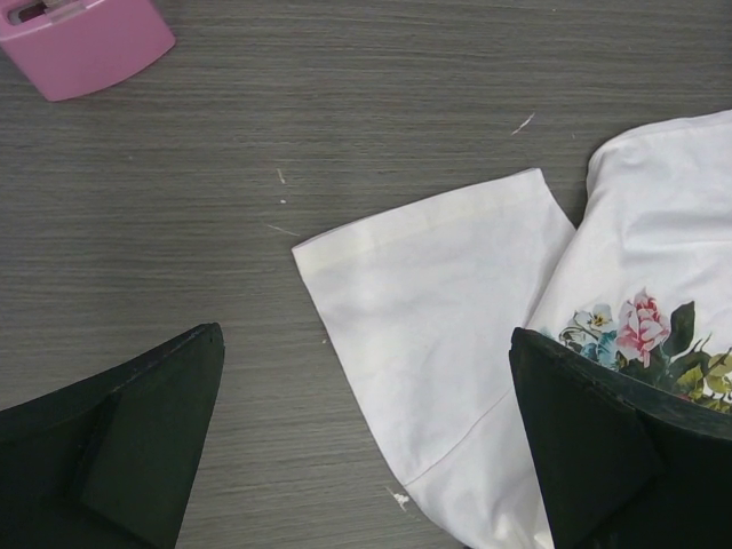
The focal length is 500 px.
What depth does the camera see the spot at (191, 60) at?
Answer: about 34.0 cm
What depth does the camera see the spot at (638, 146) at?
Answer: about 38.0 cm
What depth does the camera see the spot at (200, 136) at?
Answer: about 34.0 cm
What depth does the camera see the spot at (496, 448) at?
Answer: about 36.1 cm
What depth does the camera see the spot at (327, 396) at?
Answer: about 34.8 cm
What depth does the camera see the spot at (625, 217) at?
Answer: about 37.4 cm
